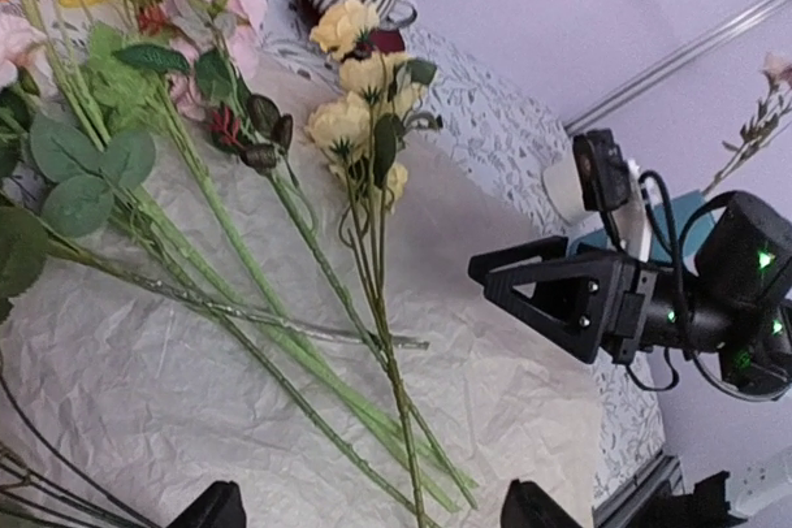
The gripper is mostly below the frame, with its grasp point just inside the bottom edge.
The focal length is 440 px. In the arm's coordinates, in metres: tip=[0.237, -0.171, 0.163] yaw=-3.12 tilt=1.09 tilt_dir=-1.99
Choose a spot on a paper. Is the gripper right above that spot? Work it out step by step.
Paper: pixel (134, 384)
Going straight down, the gripper lands at: (190, 488)
Offset right in the picture ~ -0.036 m
Offset up in the picture ~ 0.050 m
Picture right, in the arm's axes = (cos(yaw), sin(yaw)) = (cos(-3.12), sin(-3.12)) = (-1.000, -0.022)
Picture up, in the arm's axes = (-sin(yaw), cos(yaw)) = (0.022, -1.000)
Move = offset right * picture right + offset up * picture up = -0.036 * (-1.000, -0.022) + 0.050 * (0.022, -1.000) = (0.037, -0.049) m
New position = tip + move = (0.237, -0.171) + (0.037, -0.049) = (0.274, -0.220) m
Distance to move = sqrt(0.037**2 + (-0.049)**2) = 0.061 m
Lined up (within 0.02 m)? 0.061 >= 0.02, so no
